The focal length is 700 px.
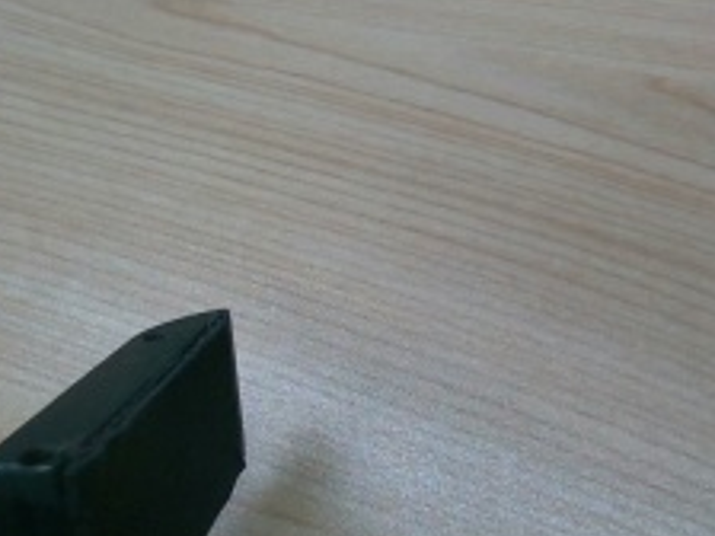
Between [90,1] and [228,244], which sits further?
[90,1]

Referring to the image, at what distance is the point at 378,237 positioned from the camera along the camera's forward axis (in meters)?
0.126

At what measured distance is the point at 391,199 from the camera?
0.130 meters

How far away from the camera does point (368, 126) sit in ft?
0.462

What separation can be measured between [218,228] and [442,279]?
0.145 ft

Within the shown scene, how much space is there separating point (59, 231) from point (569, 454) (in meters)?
0.104

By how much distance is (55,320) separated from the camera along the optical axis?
0.436 ft

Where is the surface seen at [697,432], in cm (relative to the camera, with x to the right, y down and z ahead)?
(5.0, 2.4, 9.5)

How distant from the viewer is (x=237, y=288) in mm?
127

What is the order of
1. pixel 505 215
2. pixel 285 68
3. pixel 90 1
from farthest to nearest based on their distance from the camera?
pixel 90 1 > pixel 285 68 > pixel 505 215

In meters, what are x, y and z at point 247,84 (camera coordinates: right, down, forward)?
(-0.022, -0.039, 0.154)

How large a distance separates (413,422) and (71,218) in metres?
0.081

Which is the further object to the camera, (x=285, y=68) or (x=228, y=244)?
(x=285, y=68)

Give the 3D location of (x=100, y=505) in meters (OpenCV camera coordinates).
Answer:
(-0.022, 0.021, 0.064)

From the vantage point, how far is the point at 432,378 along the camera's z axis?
0.110 m

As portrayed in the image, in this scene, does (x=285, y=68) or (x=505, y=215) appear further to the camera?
(x=285, y=68)

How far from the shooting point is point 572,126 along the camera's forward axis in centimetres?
12.9

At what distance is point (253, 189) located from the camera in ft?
0.454

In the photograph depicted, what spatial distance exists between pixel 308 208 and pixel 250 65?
0.141 feet

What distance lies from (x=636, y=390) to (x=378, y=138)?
6.9 centimetres

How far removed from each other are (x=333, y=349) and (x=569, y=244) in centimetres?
4.4

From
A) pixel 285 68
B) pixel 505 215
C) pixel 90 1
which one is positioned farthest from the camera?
pixel 90 1

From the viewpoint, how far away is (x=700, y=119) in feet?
0.404
